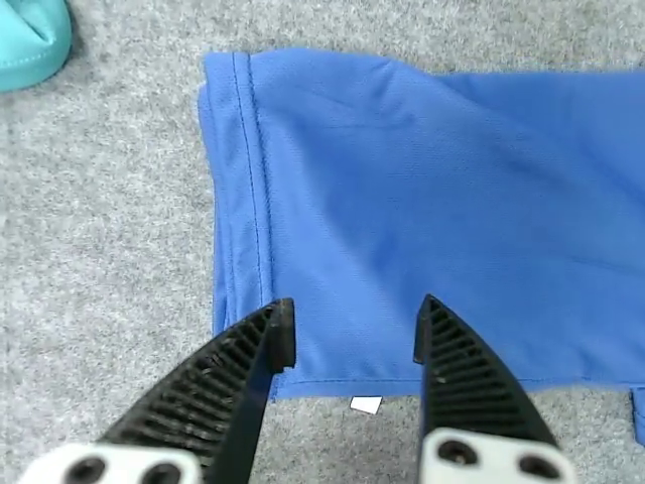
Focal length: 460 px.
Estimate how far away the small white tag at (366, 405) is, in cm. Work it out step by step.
Actual span: about 1.4 cm
Endpoints: (350, 405), (379, 405)
Span in pixels = 379 - 350 = 29 px
Distance from the camera = focal length * actual span / span in pixels = 460 * 1.4 / 29 = 22.2 cm
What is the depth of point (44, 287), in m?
0.206
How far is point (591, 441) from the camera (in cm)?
23.3
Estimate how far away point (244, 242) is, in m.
0.208
